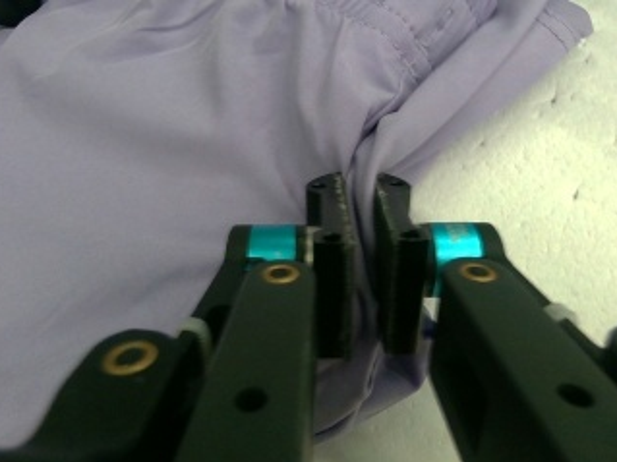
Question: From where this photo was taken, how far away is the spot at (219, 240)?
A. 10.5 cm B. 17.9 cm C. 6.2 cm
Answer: A.

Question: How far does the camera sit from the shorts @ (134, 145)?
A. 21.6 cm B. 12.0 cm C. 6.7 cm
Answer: B.

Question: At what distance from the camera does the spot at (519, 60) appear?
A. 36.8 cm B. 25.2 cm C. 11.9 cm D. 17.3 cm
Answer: C.

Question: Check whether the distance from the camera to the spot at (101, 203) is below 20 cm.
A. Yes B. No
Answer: A.

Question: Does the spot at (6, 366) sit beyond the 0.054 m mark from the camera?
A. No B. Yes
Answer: B.

